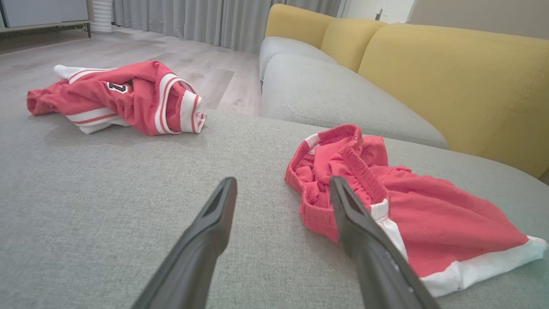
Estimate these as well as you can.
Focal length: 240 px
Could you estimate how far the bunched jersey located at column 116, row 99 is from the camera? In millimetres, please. The distance from the camera to the bunched jersey located at column 116, row 99 is 281 mm.
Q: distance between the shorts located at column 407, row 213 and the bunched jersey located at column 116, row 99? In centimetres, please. As the crow flies, the shorts located at column 407, row 213 to the bunched jersey located at column 116, row 99 is 34.3 cm.
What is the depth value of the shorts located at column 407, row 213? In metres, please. The range from the camera to the shorts located at column 407, row 213 is 0.225 m.
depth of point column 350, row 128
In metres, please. The distance between the lens and point column 350, row 128 is 0.293 m.
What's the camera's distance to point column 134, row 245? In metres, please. The distance from the camera to point column 134, row 245 is 0.182 m.
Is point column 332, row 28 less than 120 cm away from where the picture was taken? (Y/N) N
